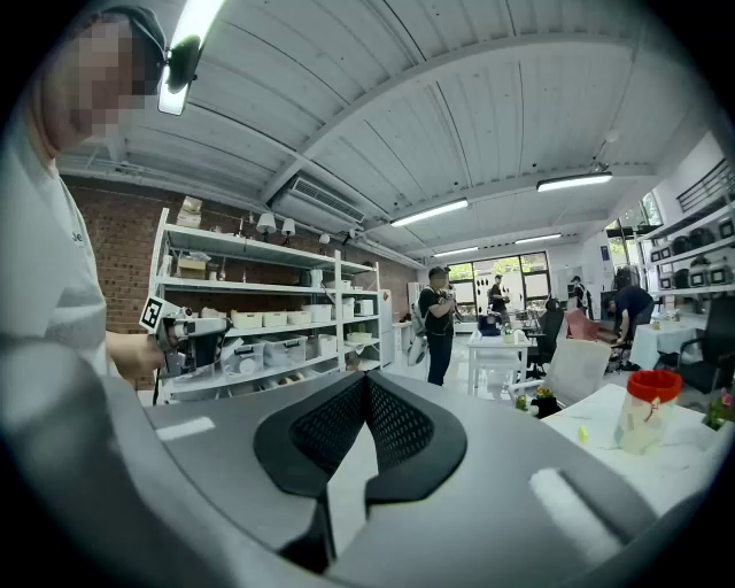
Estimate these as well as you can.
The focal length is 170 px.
Guess how far pixel column 379, row 136 is from the lens. Use cm. A rough figure will do.
That's 146 centimeters.

Guess how far pixel column 357, row 187 is from the lens. Use cm. A rough figure will do.
That's 235 centimeters.

Guess how far pixel column 492, row 155 is from the lens. Use cm. A rough figure will do.
That's 154 centimeters.

Guess how far pixel column 268, row 196 is from the lens. Use cm. A rough figure will do.
That's 202 centimeters.

Guess how far pixel column 347, row 136 is from the lens. Use cm. A rough figure will do.
That's 145 centimeters.

Guess how far pixel column 358, row 285 is from the lens. Use cm. A rough figure will do.
That's 380 centimeters.

What depth does the camera see pixel column 507, row 360 at? Use cm. A rough figure will do.
Roughly 142 centimeters.

How far is pixel column 347, row 136 to pixel column 357, row 187? Use cm. A rough figure will do.
The distance is about 91 centimeters.

